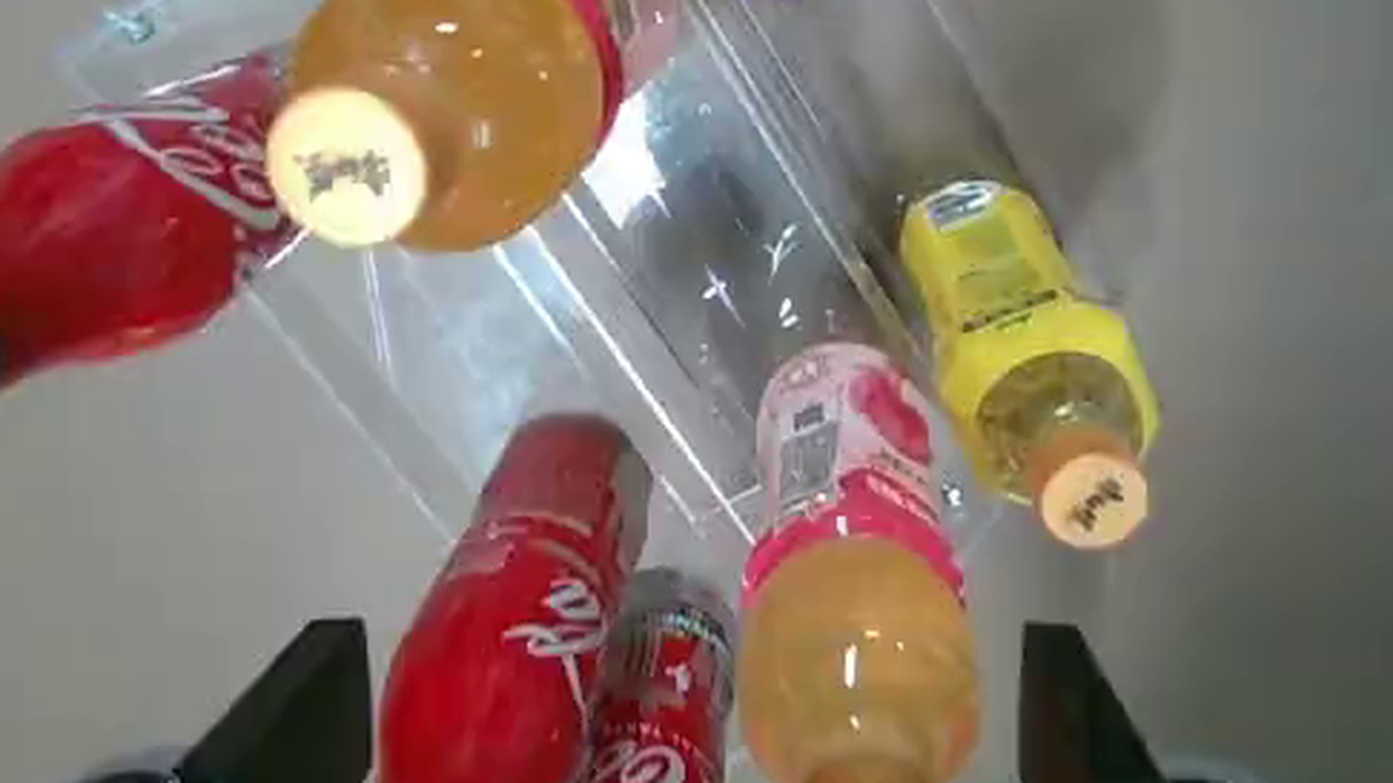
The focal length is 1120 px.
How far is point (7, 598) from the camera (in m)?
0.590
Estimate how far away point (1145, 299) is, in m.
0.508
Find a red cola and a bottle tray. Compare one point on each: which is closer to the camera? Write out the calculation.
Red cola: pixel (523, 620), depth ≈ 26.9 cm
Bottle tray: pixel (700, 205), depth ≈ 49.9 cm
Depths: 26.9 < 49.9
Closer to the camera: red cola
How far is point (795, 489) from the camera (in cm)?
34.7
